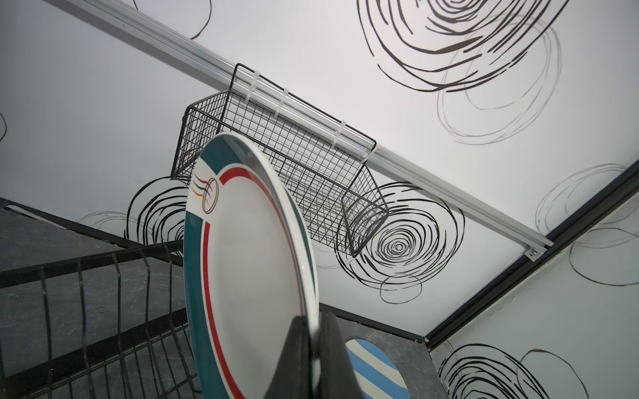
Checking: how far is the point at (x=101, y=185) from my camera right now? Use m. 0.472 meters
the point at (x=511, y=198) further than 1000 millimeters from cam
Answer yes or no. no
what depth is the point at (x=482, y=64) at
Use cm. 37.3 centimeters
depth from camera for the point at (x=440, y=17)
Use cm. 34.3 centimeters
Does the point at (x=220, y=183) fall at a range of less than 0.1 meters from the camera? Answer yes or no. no
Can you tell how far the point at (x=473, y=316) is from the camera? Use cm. 64.5 centimeters
